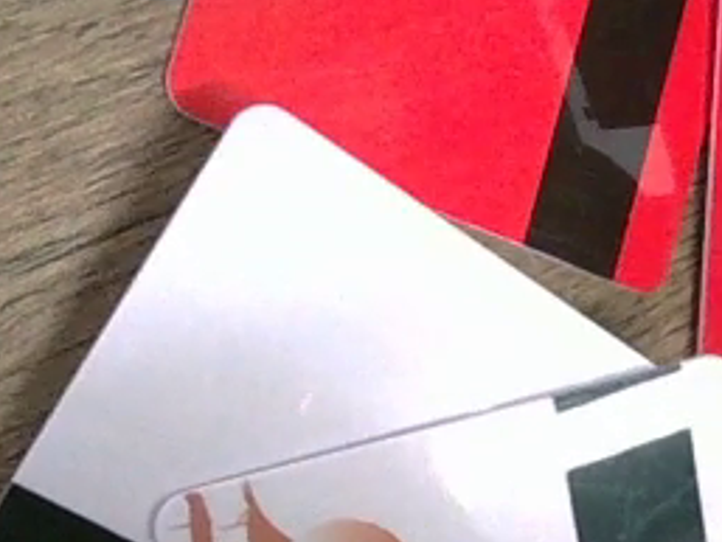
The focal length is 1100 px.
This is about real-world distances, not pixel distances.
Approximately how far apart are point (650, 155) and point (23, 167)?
61mm

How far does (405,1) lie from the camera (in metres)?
0.10

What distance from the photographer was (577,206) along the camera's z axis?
11.0cm

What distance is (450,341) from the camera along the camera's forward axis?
9.5cm

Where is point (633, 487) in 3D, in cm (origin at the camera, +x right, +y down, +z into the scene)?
(2.5, 2.0, 9.9)

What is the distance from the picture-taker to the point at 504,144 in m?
0.11

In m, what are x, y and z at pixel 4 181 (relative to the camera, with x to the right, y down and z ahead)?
(-0.028, -0.007, 0.092)

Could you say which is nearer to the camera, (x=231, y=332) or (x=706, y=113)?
(x=231, y=332)

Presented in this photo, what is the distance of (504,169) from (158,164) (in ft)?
0.11

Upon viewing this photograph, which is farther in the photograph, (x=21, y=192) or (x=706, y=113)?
(x=706, y=113)

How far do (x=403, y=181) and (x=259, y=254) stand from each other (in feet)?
0.06

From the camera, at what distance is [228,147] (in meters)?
0.09

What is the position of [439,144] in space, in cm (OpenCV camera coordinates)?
(0.8, -1.2, 10.5)

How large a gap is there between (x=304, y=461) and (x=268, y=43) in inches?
1.44

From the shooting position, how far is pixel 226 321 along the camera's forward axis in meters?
0.09

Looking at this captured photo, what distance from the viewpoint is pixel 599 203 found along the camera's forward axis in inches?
4.39

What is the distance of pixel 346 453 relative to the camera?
9.4 cm

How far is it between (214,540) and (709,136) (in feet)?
0.22

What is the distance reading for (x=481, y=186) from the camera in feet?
0.35
